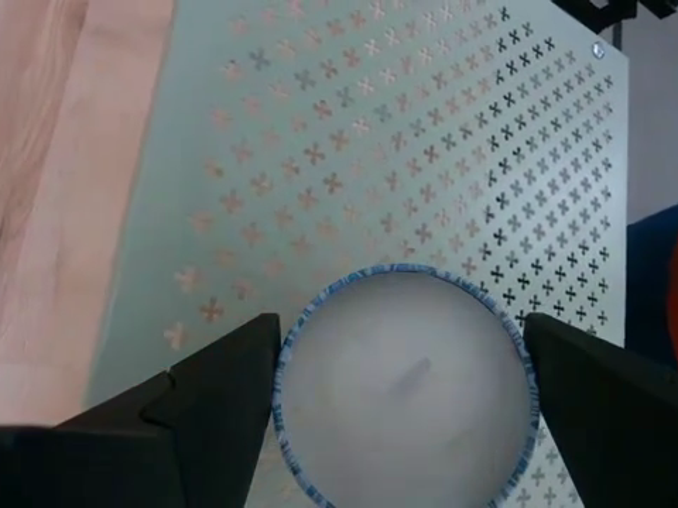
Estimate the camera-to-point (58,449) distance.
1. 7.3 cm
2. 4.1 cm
2

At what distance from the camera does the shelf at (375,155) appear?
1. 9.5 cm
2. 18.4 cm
2

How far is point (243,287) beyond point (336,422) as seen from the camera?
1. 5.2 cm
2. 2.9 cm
1

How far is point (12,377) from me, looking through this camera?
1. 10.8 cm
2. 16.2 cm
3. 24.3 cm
3

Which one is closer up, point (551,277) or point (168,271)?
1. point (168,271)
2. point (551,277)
1

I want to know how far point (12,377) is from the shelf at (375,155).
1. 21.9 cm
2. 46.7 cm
1

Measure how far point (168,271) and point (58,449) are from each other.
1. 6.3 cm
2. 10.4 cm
2

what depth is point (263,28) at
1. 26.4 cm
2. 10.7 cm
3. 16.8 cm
3

